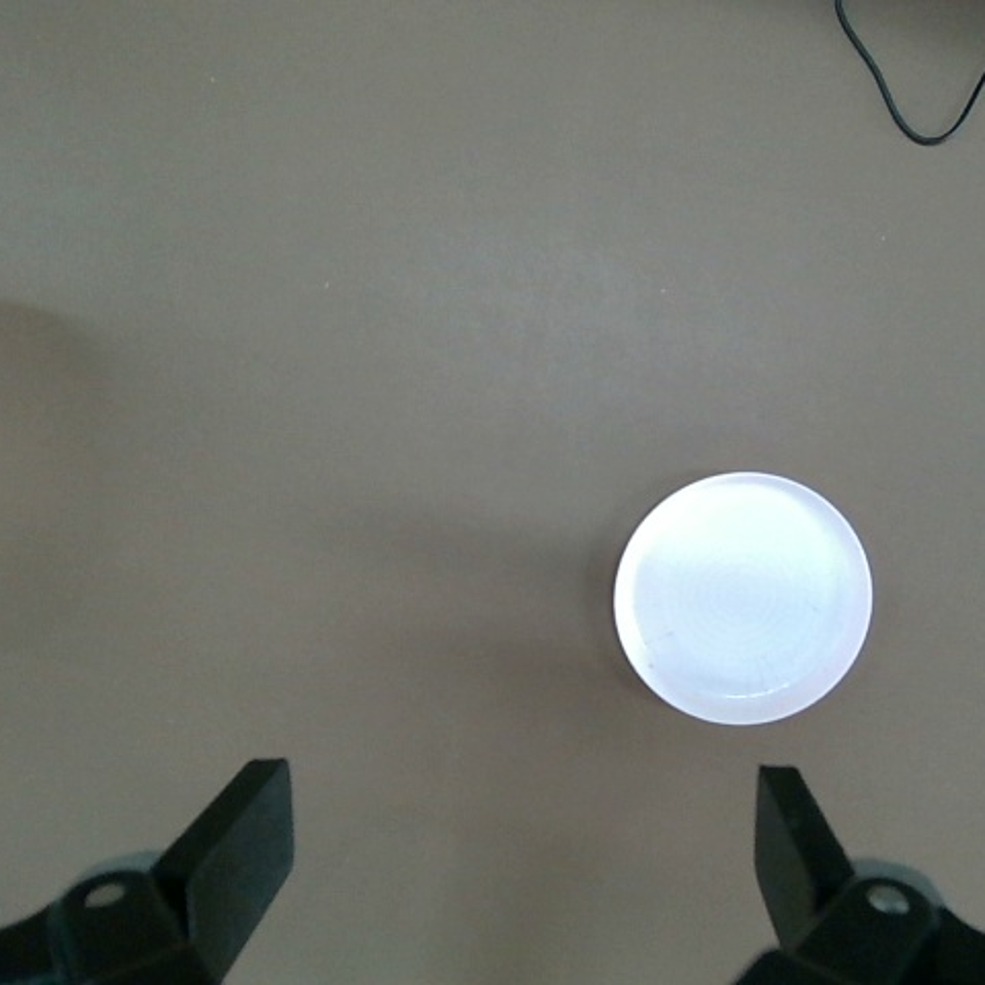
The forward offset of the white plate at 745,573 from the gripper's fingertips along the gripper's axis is four hundred twelve millimetres.
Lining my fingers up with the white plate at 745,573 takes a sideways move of one hundred thirty-three millimetres to the right.
